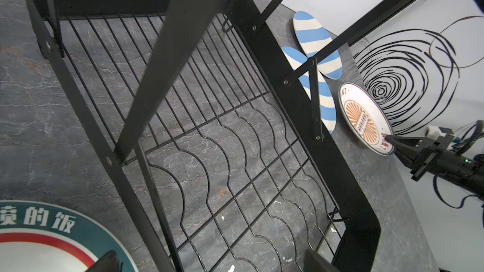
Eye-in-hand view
Q: From the tips of the fingers, how far is it to the dish rack at x=238, y=190?
A: 16.8 centimeters
Q: In this wrist-cam shot, is the teal-and-red-rimmed plate at x=11, y=250 on the left or the right side of the fingers?
A: left
Q: Along the line the hand is pointing, how far ahead of the fingertips does the teal-and-red-rimmed plate at x=11, y=250 lie?
A: 3.2 centimeters
